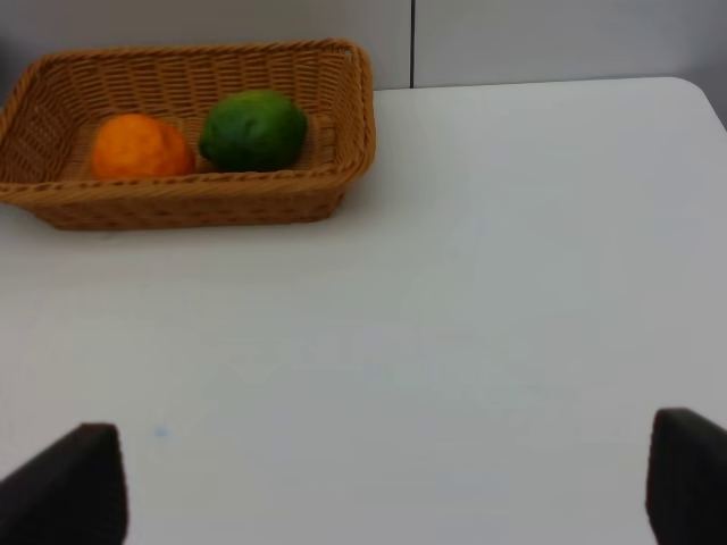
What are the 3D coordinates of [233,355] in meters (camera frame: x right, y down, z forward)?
(-0.090, 0.055, 0.468)

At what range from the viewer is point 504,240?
536 mm

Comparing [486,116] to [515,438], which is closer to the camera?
[515,438]

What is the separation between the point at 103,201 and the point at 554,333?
32.7cm

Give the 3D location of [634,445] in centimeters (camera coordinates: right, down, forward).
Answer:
(15.9, 10.1, 41.4)

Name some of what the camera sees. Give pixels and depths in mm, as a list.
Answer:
- tan basket [194,199]: 509 mm

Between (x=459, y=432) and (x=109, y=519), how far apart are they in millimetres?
330

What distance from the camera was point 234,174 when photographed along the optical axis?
0.496m

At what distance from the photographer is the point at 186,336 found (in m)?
0.480

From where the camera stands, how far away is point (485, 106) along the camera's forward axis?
0.661 metres

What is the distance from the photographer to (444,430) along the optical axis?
424 millimetres

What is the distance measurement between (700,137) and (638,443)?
0.326 metres

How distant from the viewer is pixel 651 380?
0.445 meters

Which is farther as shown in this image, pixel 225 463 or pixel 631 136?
pixel 631 136

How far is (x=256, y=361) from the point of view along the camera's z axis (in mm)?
464

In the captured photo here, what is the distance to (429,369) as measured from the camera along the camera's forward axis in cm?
45.5

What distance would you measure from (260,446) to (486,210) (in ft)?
0.867

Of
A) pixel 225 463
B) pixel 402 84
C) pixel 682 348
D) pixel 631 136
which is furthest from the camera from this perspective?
pixel 402 84
